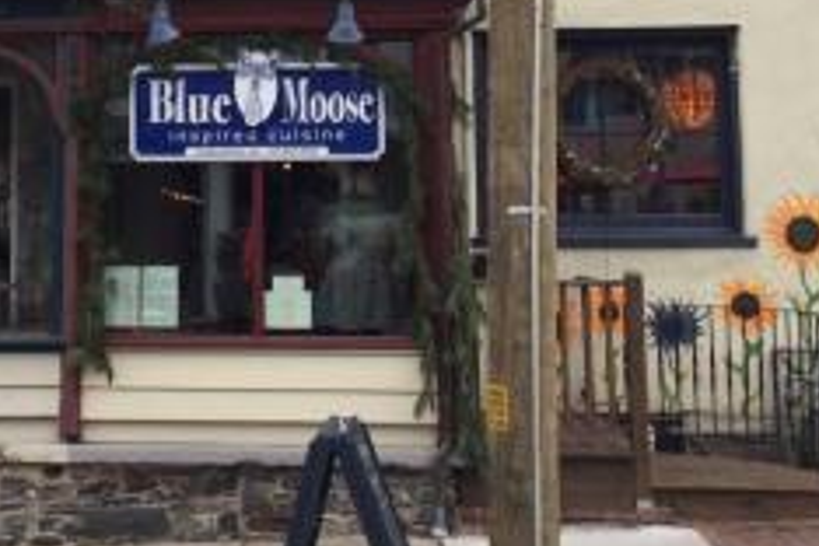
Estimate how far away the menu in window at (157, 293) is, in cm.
1001.6
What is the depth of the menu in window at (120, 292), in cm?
999.2
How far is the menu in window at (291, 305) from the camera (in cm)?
989.8
